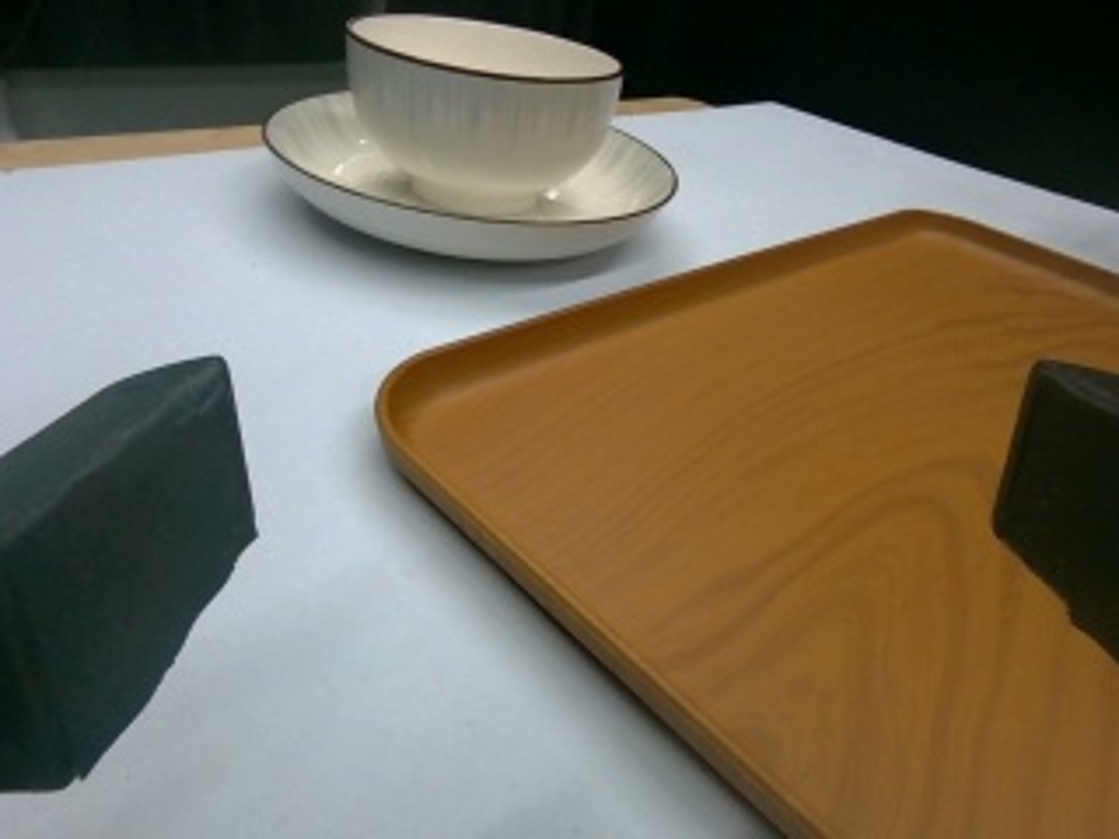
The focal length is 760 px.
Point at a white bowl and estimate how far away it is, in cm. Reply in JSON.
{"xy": [484, 96], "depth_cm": 27.2}
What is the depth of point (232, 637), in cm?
14.6
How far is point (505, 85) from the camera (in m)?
0.271
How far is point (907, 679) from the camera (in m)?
0.161
